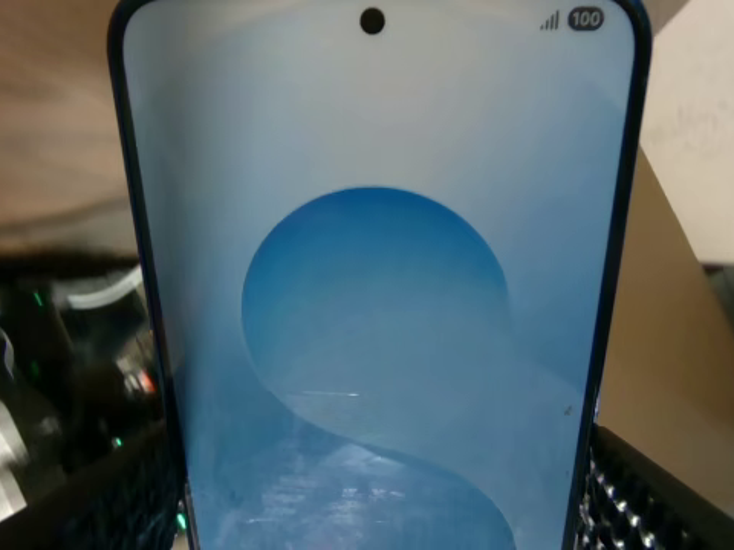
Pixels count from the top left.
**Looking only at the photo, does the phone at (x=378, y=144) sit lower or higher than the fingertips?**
higher

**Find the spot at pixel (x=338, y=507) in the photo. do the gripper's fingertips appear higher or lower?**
higher

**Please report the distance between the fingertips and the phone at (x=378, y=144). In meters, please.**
0.058 m

